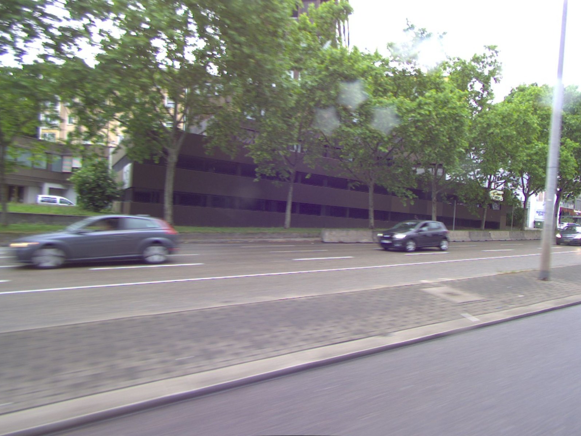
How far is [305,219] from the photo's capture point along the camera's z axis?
32197 millimetres

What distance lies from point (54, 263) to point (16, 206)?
16.7 meters

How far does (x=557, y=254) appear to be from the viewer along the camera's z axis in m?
15.9

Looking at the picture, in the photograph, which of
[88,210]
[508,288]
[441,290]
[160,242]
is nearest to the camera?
[441,290]

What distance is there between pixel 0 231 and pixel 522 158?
120 ft

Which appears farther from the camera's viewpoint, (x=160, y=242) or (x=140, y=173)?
(x=140, y=173)

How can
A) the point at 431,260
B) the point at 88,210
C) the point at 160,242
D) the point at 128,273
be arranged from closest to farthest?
the point at 128,273, the point at 160,242, the point at 431,260, the point at 88,210

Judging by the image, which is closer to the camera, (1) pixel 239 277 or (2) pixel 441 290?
(2) pixel 441 290

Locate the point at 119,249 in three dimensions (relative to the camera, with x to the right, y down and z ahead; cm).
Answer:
(-488, 87, 1033)

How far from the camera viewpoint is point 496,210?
48472 mm

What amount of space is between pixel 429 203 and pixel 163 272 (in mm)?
37718

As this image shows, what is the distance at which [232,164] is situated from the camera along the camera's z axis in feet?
106

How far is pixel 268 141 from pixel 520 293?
63.2ft

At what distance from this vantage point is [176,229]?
11134mm

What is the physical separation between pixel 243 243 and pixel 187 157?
15009 millimetres

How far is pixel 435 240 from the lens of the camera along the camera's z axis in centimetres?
1794

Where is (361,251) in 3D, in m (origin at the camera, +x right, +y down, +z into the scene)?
(3.08, 1.39, 15.50)

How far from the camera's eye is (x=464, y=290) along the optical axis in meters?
6.69

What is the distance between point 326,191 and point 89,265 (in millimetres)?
25416

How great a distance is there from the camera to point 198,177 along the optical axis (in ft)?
88.9

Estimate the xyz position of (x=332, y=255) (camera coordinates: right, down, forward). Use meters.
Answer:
(1.57, 1.35, 13.18)

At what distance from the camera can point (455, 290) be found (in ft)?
21.7

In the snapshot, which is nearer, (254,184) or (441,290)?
(441,290)
